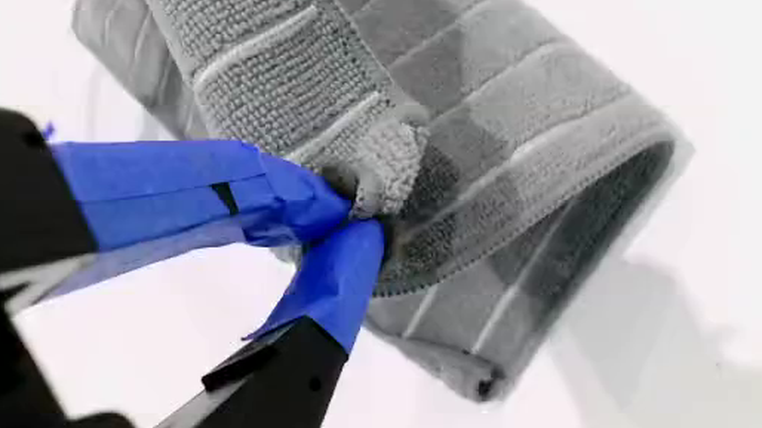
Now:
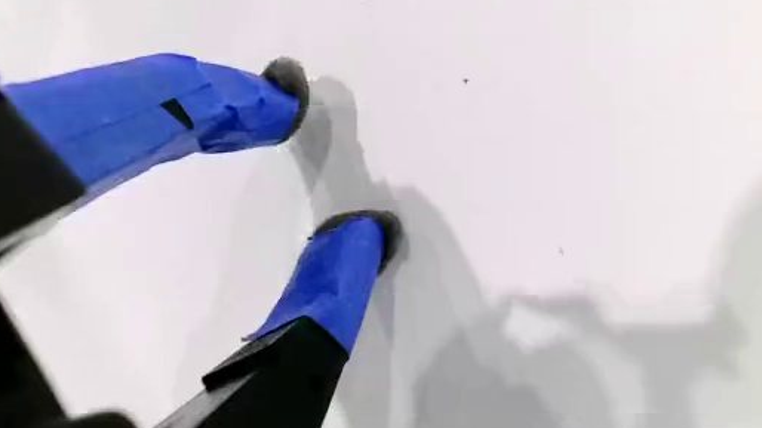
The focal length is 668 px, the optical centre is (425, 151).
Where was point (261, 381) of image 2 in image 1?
on the gripper
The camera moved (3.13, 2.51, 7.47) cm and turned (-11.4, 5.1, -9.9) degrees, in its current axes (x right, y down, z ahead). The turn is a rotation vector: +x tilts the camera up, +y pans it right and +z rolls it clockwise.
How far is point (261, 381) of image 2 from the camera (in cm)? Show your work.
Match in image 1: it moves with the camera, so can't triangulate
Estimated depth ≈ 8.6 cm
